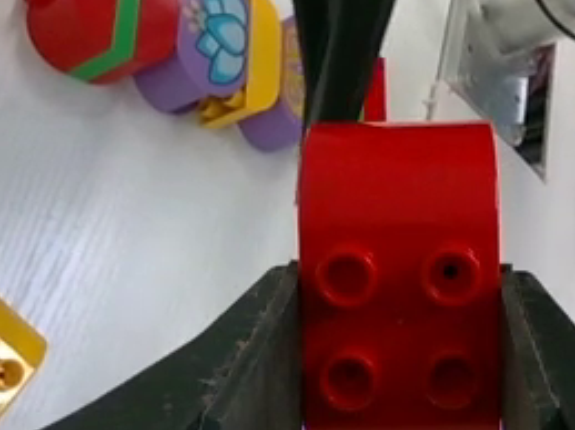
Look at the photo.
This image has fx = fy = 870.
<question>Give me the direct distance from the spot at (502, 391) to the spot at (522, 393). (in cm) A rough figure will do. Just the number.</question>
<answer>3</answer>
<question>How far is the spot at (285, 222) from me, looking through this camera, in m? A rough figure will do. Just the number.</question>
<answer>0.43</answer>
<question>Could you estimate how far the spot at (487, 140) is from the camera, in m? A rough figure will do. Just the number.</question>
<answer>0.14</answer>
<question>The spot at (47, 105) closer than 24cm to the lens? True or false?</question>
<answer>false</answer>
